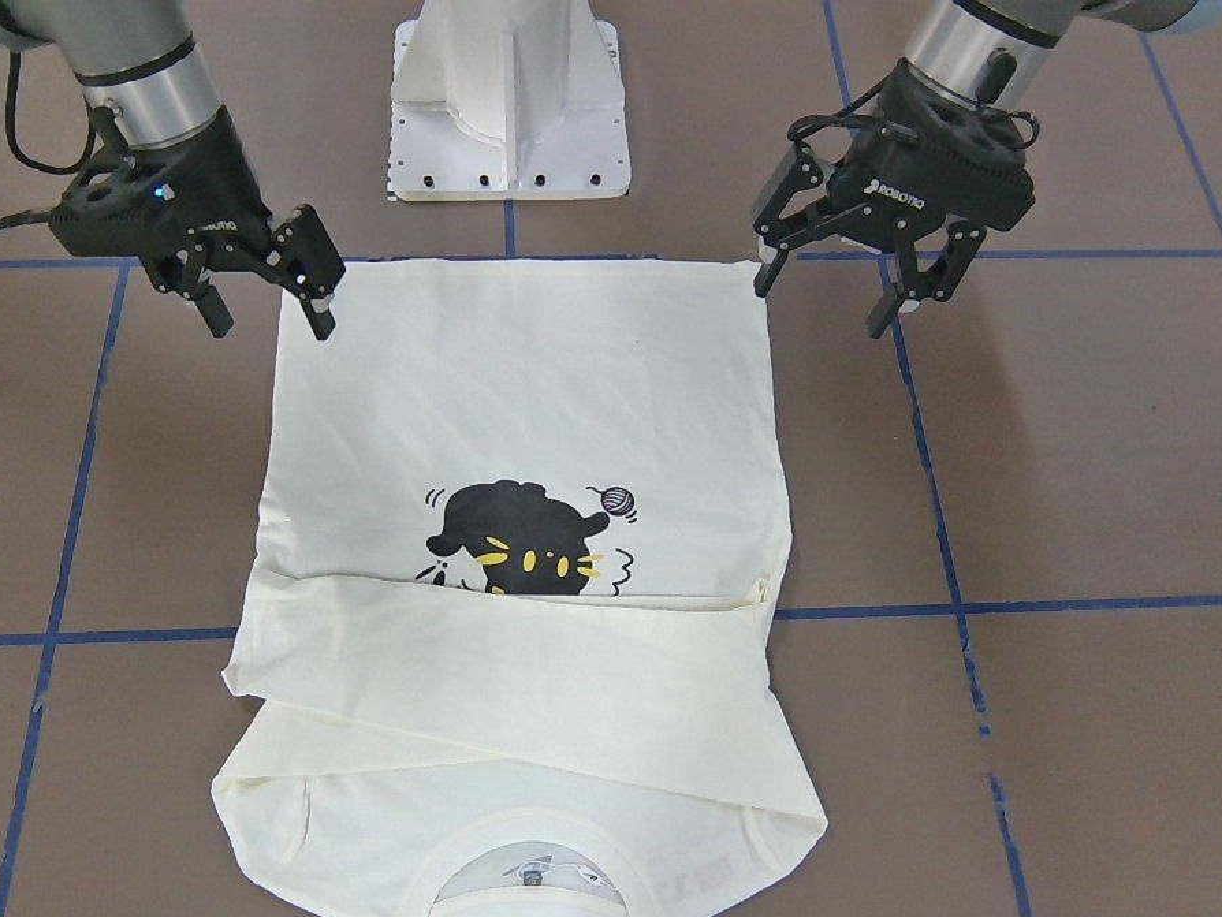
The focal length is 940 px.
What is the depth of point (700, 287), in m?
0.991
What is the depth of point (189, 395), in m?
0.918
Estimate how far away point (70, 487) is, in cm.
87.2
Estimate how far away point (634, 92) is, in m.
1.095
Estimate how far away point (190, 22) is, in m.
1.120
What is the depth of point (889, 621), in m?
0.849
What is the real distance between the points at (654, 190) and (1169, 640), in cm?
67.8
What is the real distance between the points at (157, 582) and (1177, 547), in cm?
94.1
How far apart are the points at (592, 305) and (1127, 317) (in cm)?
57.0
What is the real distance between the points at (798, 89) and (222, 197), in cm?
76.4
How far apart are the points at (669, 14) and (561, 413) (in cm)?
58.0
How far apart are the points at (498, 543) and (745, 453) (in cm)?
25.5
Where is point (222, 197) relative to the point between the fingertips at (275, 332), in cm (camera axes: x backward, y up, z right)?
11.6, 6.8, 0.3
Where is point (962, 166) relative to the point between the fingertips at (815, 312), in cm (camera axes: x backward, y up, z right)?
17.3, 4.5, 3.7
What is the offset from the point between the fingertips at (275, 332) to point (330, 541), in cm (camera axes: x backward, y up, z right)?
-11.6, -16.7, 1.1
